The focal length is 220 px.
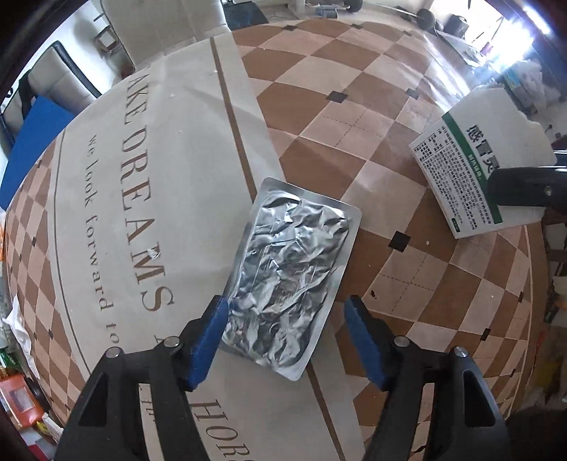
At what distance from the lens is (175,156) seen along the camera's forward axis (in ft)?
0.476

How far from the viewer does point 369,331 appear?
8.3 centimetres

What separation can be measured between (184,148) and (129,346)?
0.558 feet

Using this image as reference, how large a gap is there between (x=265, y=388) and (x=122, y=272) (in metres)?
0.145

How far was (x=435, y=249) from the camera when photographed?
0.488 feet

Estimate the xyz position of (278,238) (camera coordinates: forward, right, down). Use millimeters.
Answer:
(137, -4, -3)

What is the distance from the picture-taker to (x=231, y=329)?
13.3 cm

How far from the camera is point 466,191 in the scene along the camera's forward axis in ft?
0.374

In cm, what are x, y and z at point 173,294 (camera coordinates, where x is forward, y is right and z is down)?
(13.9, -8.1, 3.7)

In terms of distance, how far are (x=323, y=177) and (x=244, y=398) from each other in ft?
0.583

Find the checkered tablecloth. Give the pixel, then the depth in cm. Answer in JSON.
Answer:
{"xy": [354, 117], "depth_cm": 15.2}

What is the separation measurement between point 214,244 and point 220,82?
0.146 metres

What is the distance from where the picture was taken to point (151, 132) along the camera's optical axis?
0.477ft

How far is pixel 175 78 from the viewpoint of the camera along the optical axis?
0.488 feet

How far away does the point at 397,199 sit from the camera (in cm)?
14.9
